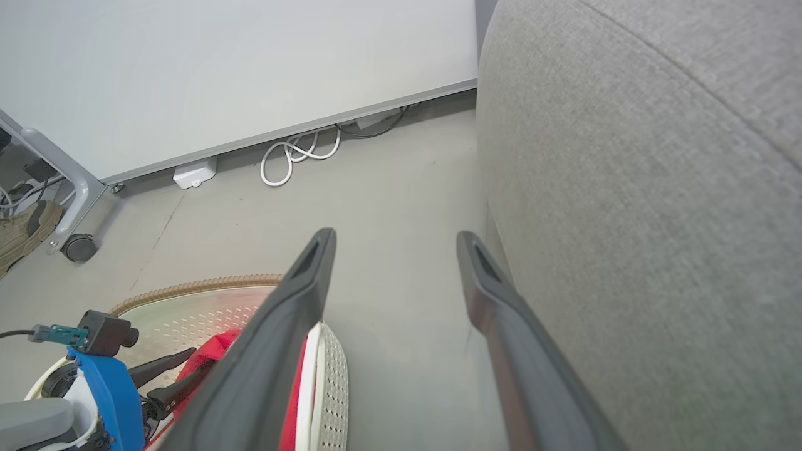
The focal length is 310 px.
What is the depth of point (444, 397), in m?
0.350
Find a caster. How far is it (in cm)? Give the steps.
Pixel: (80, 247)
Edges: (68, 259), (91, 236)
Apparent size = sqrt((91 - 68)^2 + (259 - 236)^2) = 33 px
True size ≈ 6.5 cm
Distance from the camera = focal length * true size / apparent size = 310 * 6.5 / 33 = 61.1 cm
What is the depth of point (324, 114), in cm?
63.8
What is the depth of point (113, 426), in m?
0.214
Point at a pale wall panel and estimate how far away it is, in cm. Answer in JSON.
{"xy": [219, 75], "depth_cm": 55.6}
